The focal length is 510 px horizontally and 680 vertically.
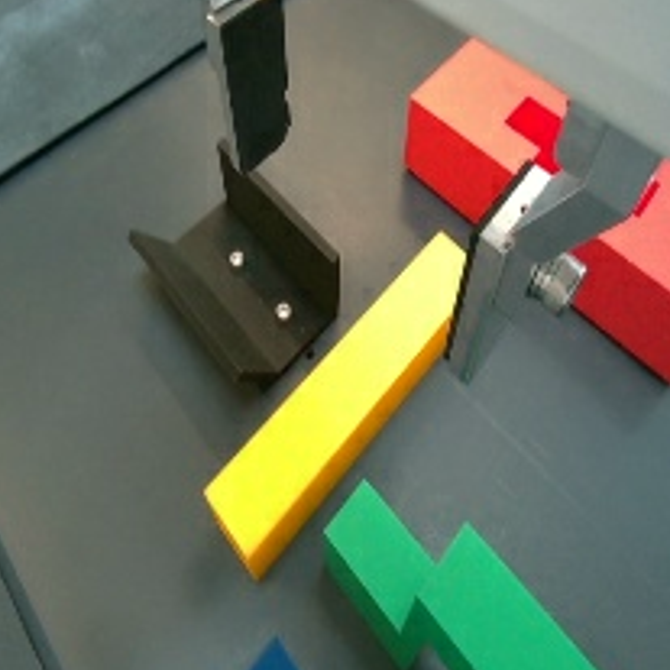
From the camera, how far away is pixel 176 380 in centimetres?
33.6

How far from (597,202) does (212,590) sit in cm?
25.3

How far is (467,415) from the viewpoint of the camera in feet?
1.072

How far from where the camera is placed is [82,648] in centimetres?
26.5

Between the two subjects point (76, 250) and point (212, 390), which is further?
point (76, 250)

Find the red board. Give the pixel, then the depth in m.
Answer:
(480, 121), 0.368 m

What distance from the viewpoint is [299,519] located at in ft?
0.927

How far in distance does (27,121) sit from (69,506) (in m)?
0.265

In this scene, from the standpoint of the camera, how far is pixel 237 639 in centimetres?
26.9

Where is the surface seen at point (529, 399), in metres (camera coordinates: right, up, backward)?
(0.127, -0.032, -0.332)

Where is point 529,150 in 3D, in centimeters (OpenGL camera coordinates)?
(13.6, 9.7, -35.5)

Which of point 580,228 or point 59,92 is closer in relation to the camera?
point 580,228

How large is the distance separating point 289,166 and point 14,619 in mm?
303

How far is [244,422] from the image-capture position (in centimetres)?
32.4

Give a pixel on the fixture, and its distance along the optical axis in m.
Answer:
(241, 276), 0.365 m

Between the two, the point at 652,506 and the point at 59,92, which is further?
the point at 59,92

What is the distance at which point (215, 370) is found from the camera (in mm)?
340

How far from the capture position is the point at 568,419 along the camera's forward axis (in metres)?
0.326

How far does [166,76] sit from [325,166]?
178 millimetres
